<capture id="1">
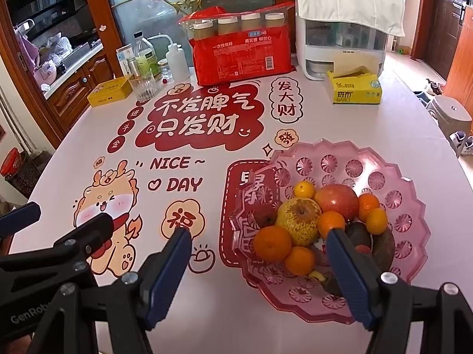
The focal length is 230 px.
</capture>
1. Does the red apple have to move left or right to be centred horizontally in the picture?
left
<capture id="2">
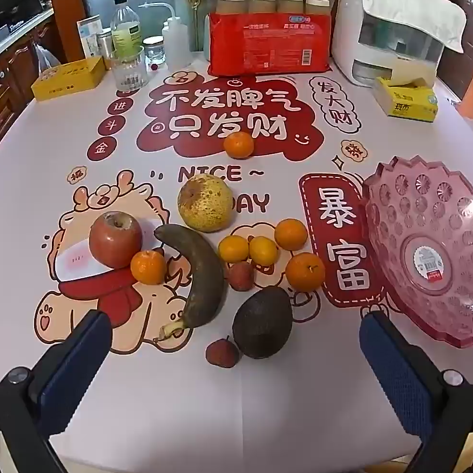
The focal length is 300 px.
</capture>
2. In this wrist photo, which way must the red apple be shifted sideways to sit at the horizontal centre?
right
